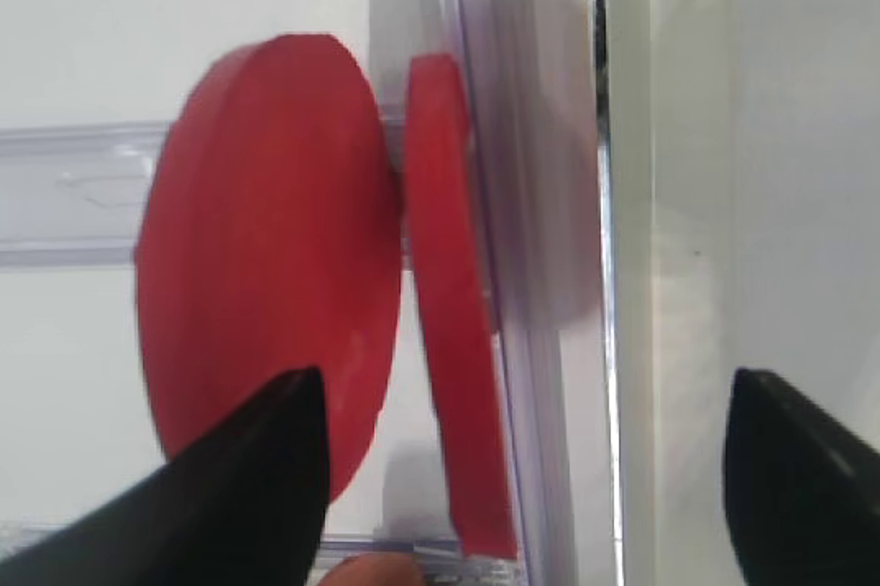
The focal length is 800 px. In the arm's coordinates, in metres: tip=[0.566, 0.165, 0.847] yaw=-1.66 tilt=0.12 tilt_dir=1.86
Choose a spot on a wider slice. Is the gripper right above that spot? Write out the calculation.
Wider slice: at (263, 268)
Going straight down, the gripper lands at: (525, 400)
Offset right in the picture: about -0.036 m
Offset up in the picture: about 0.023 m
Picture right, in the arm's axes = (cos(yaw), sin(yaw)) = (cos(-1.66), sin(-1.66)) = (-0.089, -0.996)
Picture up, in the arm's axes = (-sin(yaw), cos(yaw)) = (0.996, -0.089)
Move = offset right * picture right + offset up * picture up = -0.036 * (-0.089, -0.996) + 0.023 * (0.996, -0.089) = (0.026, 0.034) m
Goal = tip + move = (0.566, 0.165) + (0.026, 0.034) = (0.592, 0.199) m
Distance to move = sqrt(0.026^2 + 0.034^2) = 0.043 m
Lined up (within 0.02 m)? 0.043 >= 0.02, so no
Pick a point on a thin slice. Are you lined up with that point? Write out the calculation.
Thin slice: at (452, 348)
Going straight down, the gripper lands at: (525, 400)
Offset right in the picture: about -0.008 m
Offset up in the picture: about 0.016 m
Picture right, in the arm's axes = (cos(yaw), sin(yaw)) = (cos(-1.66), sin(-1.66)) = (-0.089, -0.996)
Picture up, in the arm's axes = (-sin(yaw), cos(yaw)) = (0.996, -0.089)
Move = offset right * picture right + offset up * picture up = -0.008 * (-0.089, -0.996) + 0.016 * (0.996, -0.089) = (0.017, 0.007) m
Goal = tip + move = (0.566, 0.165) + (0.017, 0.007) = (0.583, 0.172) m
Distance to move = sqrt(0.017^2 + 0.007^2) = 0.018 m
Lined up (within 0.02 m)? 0.018 < 0.02, so yes
